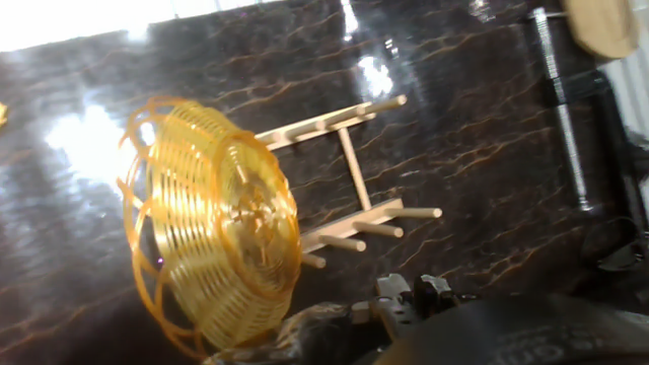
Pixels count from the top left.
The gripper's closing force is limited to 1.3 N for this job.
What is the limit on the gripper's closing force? 1.3 N
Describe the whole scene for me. A translucent yellow basket leans on its side by a light wooden rack with pegs, on a glossy dark surface with pale veins and bright reflections. Dark gripper parts show along the bottom, and a silver rod and part of a round wooden item are near the right side.
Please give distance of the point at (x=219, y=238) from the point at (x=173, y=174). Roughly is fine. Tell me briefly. Just about 5 cm.
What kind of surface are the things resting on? A shiny, dark brown marble-patterned surface
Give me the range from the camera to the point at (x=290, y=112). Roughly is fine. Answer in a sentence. It's 50 cm away.
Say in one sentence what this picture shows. A yellow woven basket is tilted on its side against a wooden rack with pegs, with part of a dark gripper at the bottom edge.
